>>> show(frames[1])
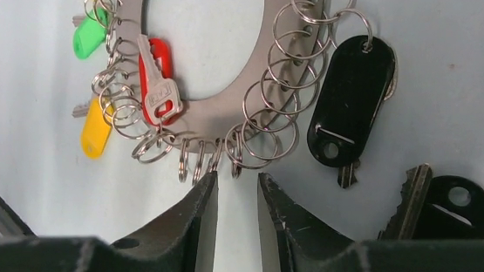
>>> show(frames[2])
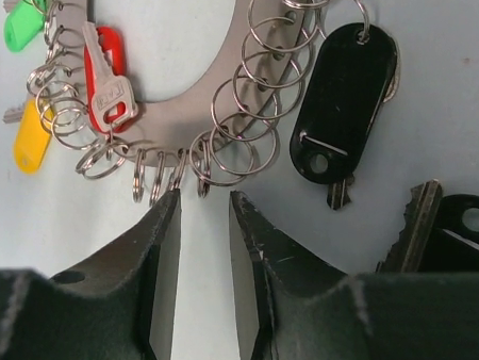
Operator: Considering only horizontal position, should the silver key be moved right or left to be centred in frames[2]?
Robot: right
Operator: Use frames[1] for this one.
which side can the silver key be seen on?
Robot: left
